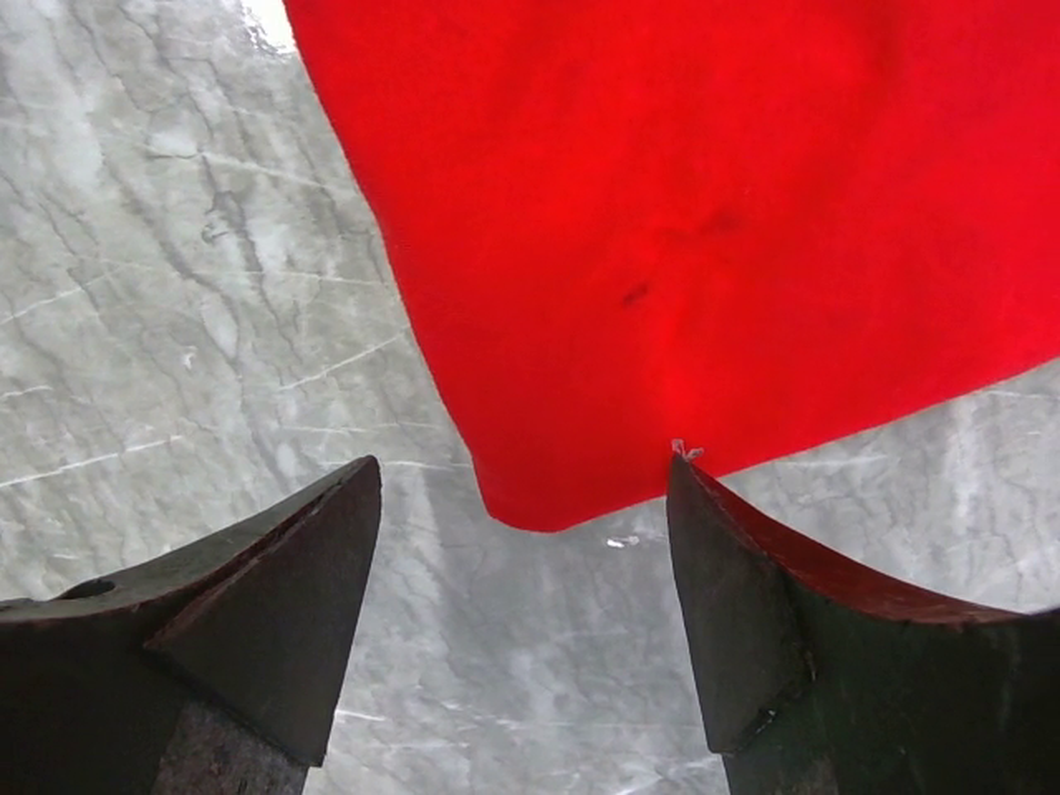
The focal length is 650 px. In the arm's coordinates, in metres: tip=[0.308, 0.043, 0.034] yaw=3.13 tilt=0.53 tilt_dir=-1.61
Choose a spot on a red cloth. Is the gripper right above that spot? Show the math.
Red cloth: pixel (749, 231)
Going straight down, the gripper lands at: (520, 461)
Gap right in the image ≈ 0.048 m
Gap up in the image ≈ 0.054 m
Image right, in the arm's axes = (cos(yaw), sin(yaw)) = (cos(3.13), sin(3.13)) = (-1.000, 0.012)
Image up, in the arm's axes = (-sin(yaw), cos(yaw)) = (-0.012, -1.000)
Move = gap right * image right + gap up * image up = 0.048 * (-1.000, 0.012) + 0.054 * (-0.012, -1.000) = (-0.049, -0.053) m
New position = tip + move = (0.308, 0.043) + (-0.049, -0.053) = (0.259, -0.010) m
Distance to move = sqrt((-0.049)^2 + (-0.053)^2) = 0.072 m
Lined up (within 0.02 m)? 0.072 >= 0.02, so no
